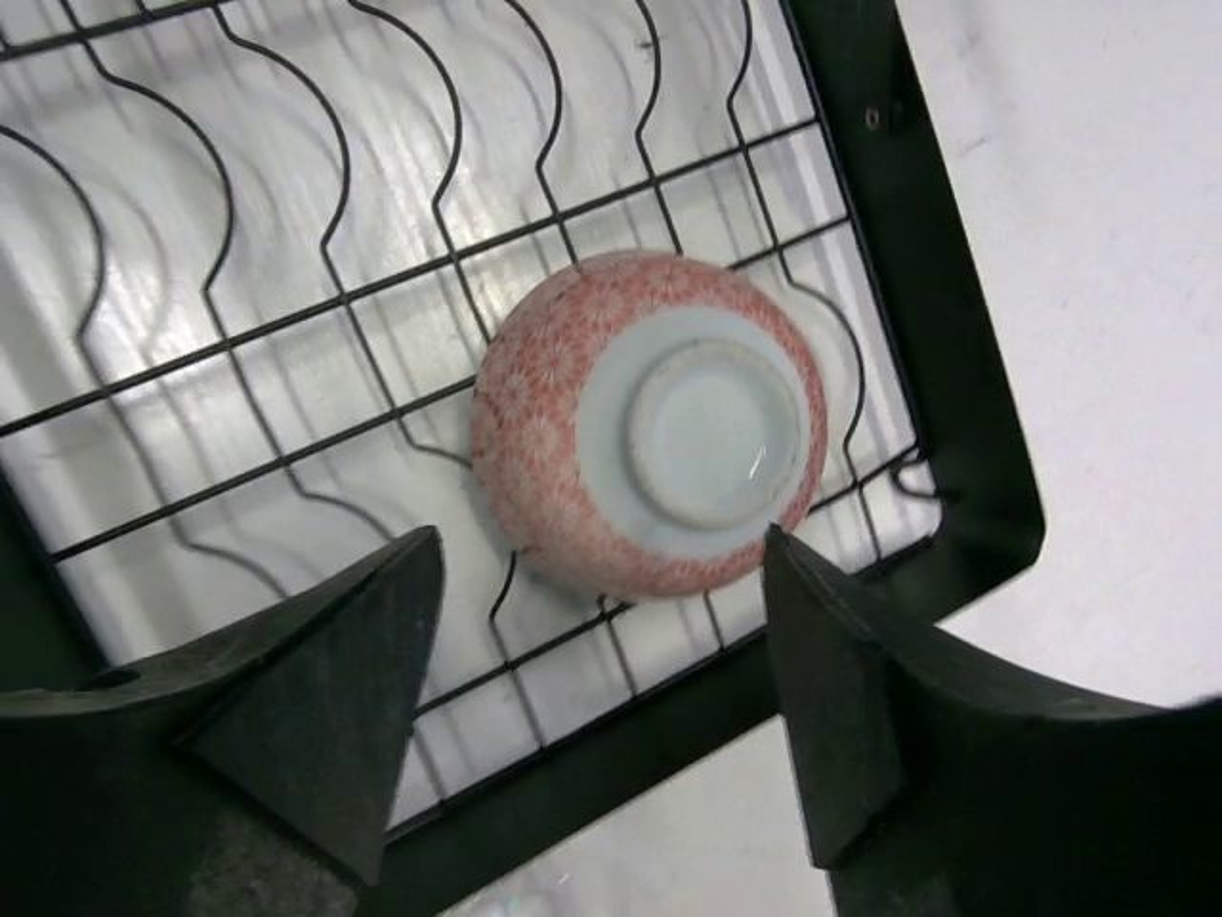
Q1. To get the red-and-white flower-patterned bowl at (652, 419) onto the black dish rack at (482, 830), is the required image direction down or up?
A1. down

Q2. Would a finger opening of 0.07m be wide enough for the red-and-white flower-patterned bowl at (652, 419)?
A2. nope

